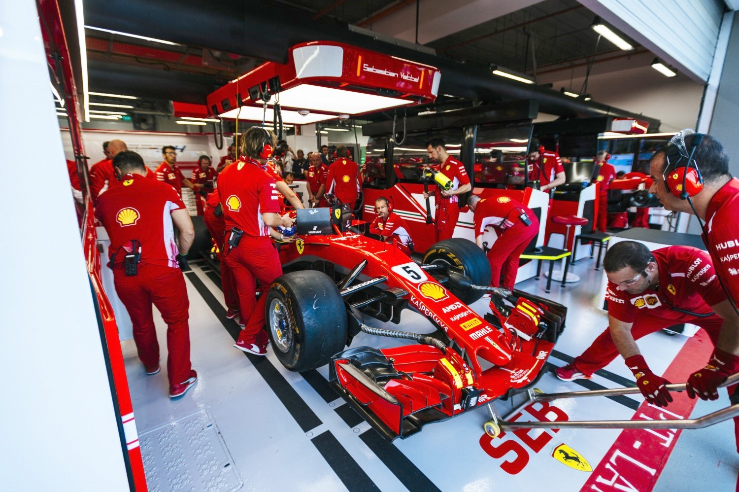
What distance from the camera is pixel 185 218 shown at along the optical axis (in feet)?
7.11

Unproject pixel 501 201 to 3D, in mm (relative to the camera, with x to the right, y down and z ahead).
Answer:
(1353, -456, 3451)

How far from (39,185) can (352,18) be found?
8.21 metres

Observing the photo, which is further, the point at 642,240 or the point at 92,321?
the point at 642,240

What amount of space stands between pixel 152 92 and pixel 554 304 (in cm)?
570

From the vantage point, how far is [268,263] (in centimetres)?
263

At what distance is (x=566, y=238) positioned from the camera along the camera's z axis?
15.4 feet

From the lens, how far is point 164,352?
2.83 m

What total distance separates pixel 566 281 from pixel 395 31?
515 cm

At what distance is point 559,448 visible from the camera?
1.87m

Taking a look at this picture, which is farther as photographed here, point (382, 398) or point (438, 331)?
point (438, 331)

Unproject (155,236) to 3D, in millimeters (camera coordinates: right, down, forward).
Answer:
(-1295, -58, 2045)

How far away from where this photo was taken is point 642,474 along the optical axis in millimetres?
1712

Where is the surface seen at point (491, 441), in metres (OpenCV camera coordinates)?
(0.70, 1.12, 1.92)

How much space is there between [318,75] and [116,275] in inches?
77.0

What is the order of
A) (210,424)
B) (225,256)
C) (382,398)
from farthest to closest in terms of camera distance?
(225,256) > (210,424) > (382,398)

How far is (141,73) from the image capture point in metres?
4.73

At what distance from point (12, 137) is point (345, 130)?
22.9 meters

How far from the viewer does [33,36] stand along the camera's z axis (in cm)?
63

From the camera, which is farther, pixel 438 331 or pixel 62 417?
pixel 438 331

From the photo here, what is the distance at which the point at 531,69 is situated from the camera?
12.7m

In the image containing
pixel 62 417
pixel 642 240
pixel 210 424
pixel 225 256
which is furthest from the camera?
pixel 642 240

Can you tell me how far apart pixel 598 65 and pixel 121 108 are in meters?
19.5
